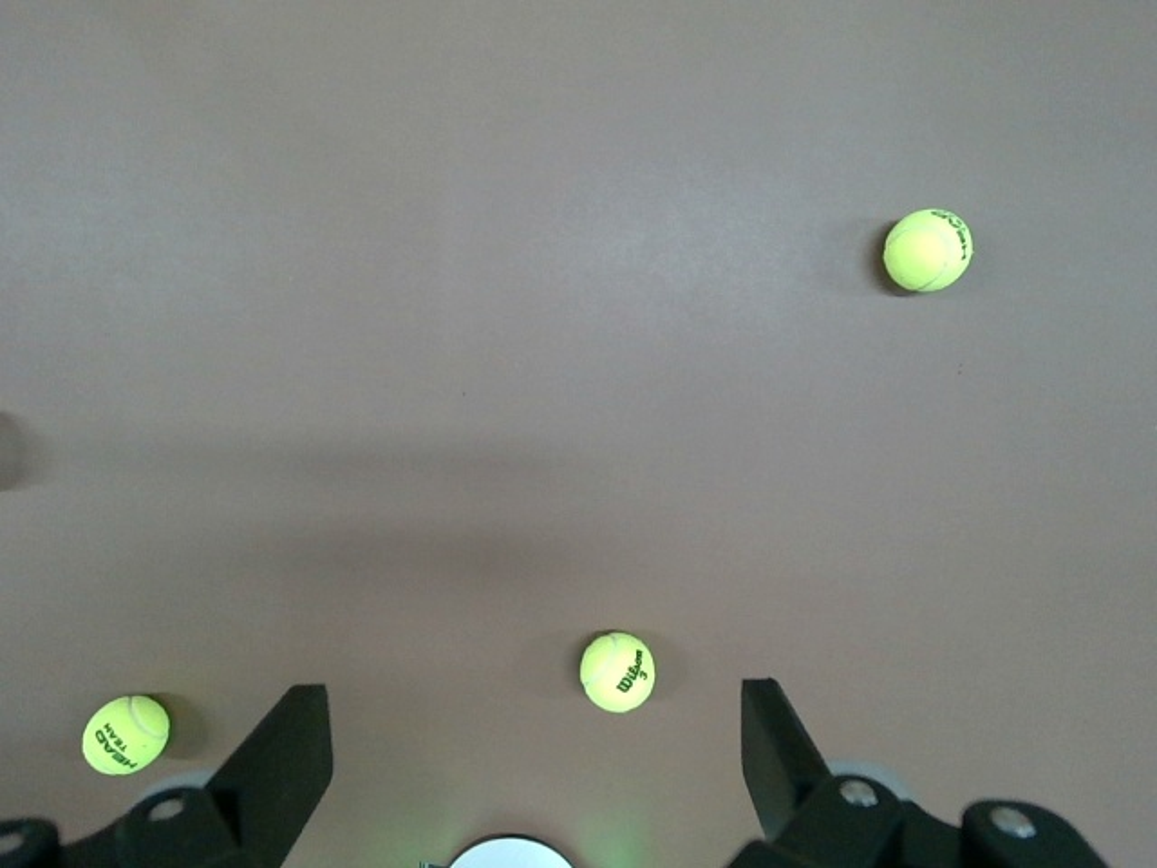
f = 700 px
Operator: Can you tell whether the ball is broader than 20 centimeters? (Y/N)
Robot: N
